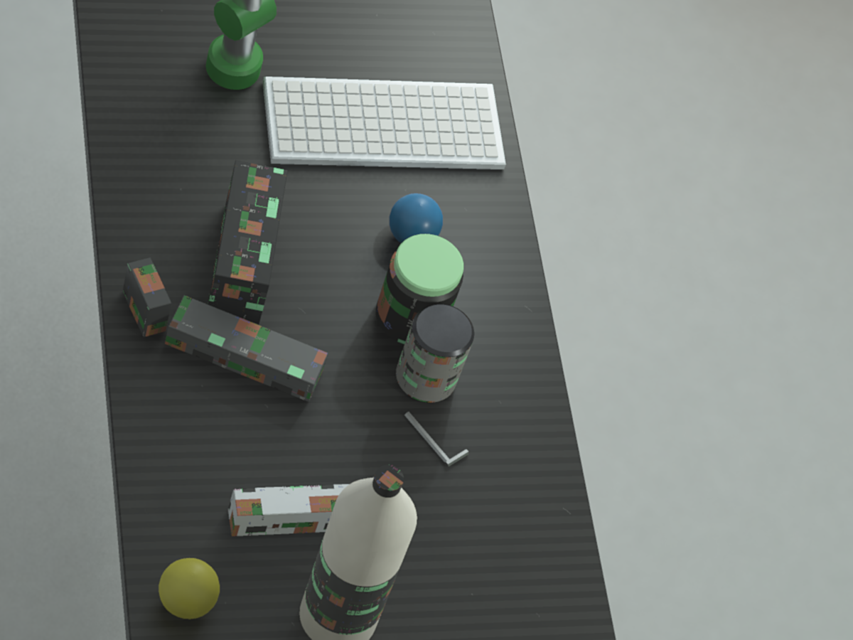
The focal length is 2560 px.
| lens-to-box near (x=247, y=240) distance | 3.0 m |
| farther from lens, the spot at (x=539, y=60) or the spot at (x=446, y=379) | the spot at (x=539, y=60) |
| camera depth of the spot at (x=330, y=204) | 3.2 m |
